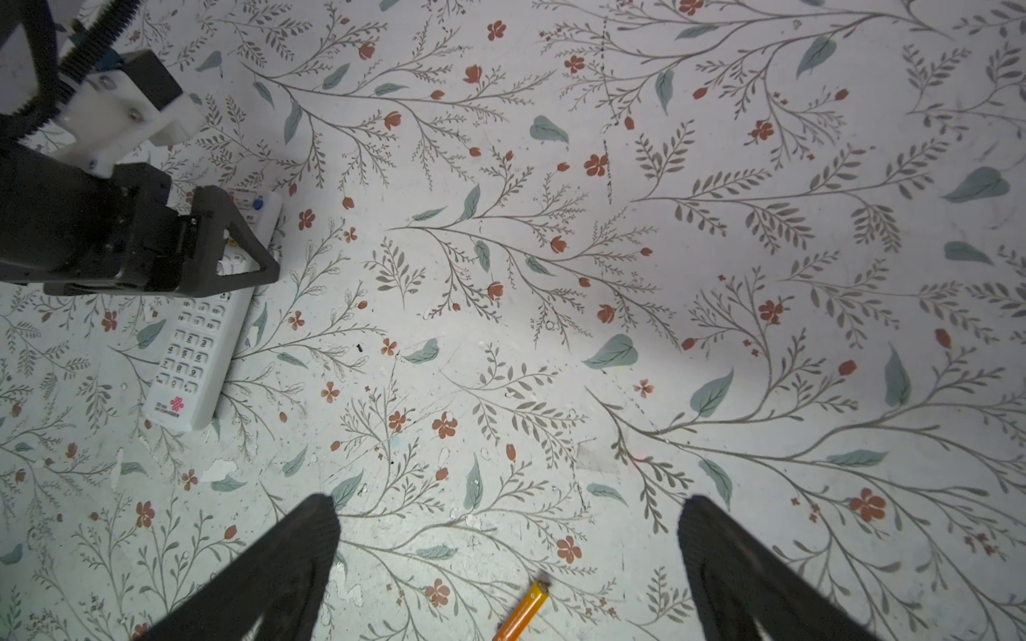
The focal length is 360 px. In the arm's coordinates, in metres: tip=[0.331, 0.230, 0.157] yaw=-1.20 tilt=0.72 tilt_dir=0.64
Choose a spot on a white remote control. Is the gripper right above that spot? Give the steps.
White remote control: pixel (201, 332)
Going straight down, the gripper lands at: (556, 446)
Gap right in the image ≈ -0.267 m
Gap up in the image ≈ 0.076 m
Image right, in the arm's axes = (cos(yaw), sin(yaw)) = (cos(-1.20), sin(-1.20)) = (0.362, -0.932)
Image up, in the arm's axes = (-sin(yaw), cos(yaw)) = (0.932, 0.362)
Move = gap right × image right + gap up × image up = -0.267 × (0.362, -0.932) + 0.076 × (0.932, 0.362) = (-0.026, 0.276) m
New position = tip + move = (0.331, 0.230) + (-0.026, 0.276) = (0.305, 0.506) m
Distance to move = √((-0.026)² + 0.276²) = 0.277 m
Lined up (within 0.02 m)? 0.277 ≥ 0.02, so no
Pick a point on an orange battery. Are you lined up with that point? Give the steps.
Orange battery: pixel (529, 606)
Going straight down, the gripper lands at: (556, 446)
Gap right in the image ≈ -0.018 m
Gap up in the image ≈ -0.083 m
Image right, in the arm's axes = (cos(yaw), sin(yaw)) = (cos(-1.20), sin(-1.20)) = (0.362, -0.932)
Image up, in the arm's axes = (-sin(yaw), cos(yaw)) = (0.932, 0.362)
Move = gap right × image right + gap up × image up = -0.018 × (0.362, -0.932) + (-0.083) × (0.932, 0.362) = (-0.084, -0.013) m
New position = tip + move = (0.331, 0.230) + (-0.084, -0.013) = (0.247, 0.217) m
Distance to move = √((-0.084)² + (-0.013)²) = 0.085 m
Lined up (within 0.02 m)? 0.085 ≥ 0.02, so no
